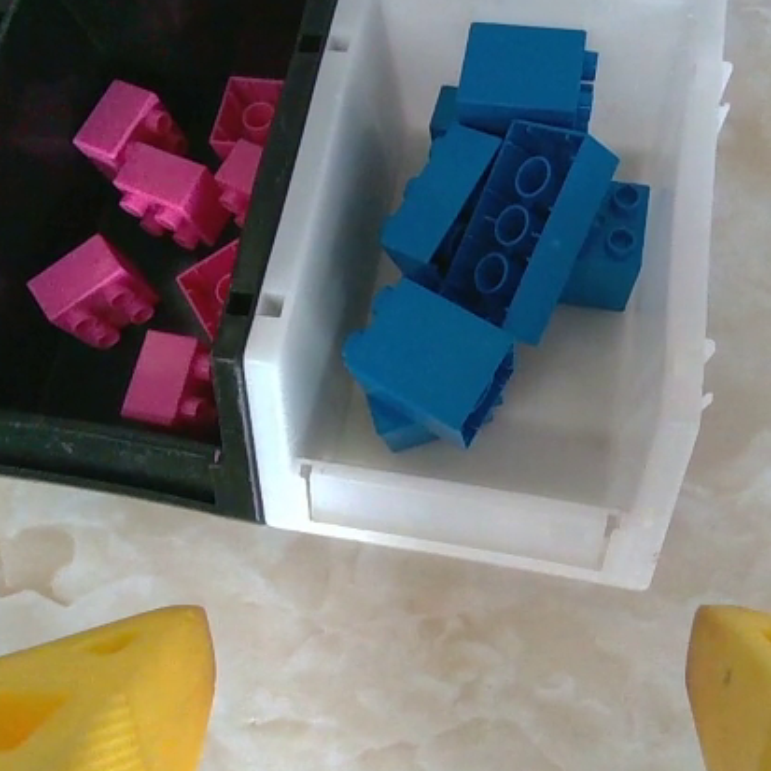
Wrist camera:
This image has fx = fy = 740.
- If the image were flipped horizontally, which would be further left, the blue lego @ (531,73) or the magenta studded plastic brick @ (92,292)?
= the blue lego
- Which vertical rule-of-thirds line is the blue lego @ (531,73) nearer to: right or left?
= right
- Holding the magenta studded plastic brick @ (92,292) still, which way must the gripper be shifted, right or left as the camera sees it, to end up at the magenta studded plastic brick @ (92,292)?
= left
